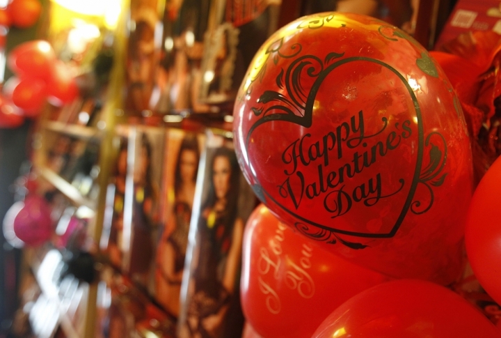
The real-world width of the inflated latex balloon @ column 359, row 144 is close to 11.1in.
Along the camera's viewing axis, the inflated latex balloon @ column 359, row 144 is 16.4in out.
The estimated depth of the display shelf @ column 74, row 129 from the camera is 75.9in.
